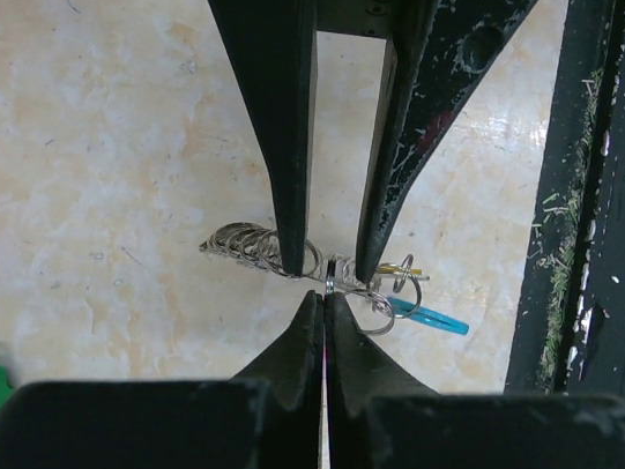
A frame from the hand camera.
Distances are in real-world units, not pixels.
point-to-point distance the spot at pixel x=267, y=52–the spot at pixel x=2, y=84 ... 33.9 centimeters.
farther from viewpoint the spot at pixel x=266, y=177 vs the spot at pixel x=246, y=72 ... The spot at pixel x=266, y=177.
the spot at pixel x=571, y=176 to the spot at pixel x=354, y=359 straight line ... 31.9 centimeters.
